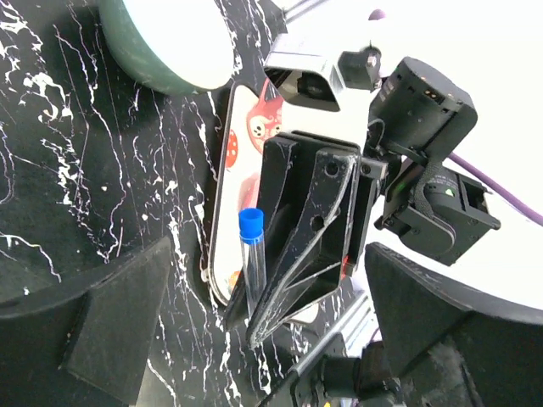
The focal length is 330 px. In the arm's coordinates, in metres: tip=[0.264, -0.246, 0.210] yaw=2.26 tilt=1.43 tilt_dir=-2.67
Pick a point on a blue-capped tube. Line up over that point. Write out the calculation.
Blue-capped tube: at (251, 216)
Where the gripper would land: (54, 294)
Offset right in the picture ≈ 0.004 m
Offset up in the picture ≈ 0.020 m
Picture right, in the arm's axes = (cos(yaw), sin(yaw)) = (cos(2.26), sin(2.26)) = (-0.636, 0.772)
Picture up, in the arm's axes = (-sin(yaw), cos(yaw)) = (-0.772, -0.636)
Move = offset right * picture right + offset up * picture up = 0.004 * (-0.636, 0.772) + 0.020 * (-0.772, -0.636) = (-0.018, -0.010) m
New position = tip + move = (0.264, -0.246) + (-0.018, -0.010) = (0.246, -0.256) m
Distance to move = sqrt((-0.018)^2 + (-0.010)^2) = 0.021 m
Lined up before the move (within 0.02 m)? 0.021 >= 0.02, so no
